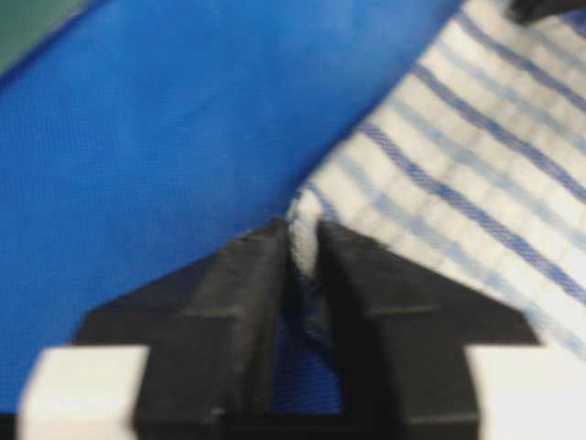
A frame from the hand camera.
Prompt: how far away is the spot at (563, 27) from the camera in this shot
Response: 18.8 cm.

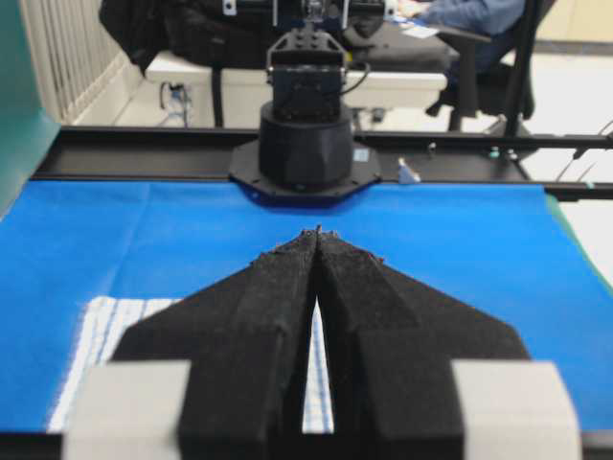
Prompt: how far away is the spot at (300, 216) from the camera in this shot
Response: 76.6 cm.

